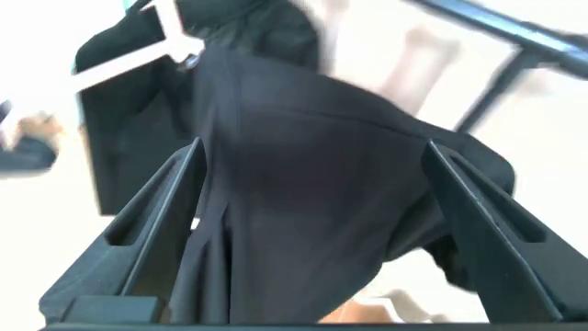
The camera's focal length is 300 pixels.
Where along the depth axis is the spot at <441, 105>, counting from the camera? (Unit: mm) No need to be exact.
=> 606
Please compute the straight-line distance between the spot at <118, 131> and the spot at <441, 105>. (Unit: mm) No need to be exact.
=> 648
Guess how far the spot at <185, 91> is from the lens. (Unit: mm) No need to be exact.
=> 517
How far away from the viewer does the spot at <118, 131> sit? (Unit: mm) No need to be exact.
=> 574
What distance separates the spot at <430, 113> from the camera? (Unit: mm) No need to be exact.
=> 625
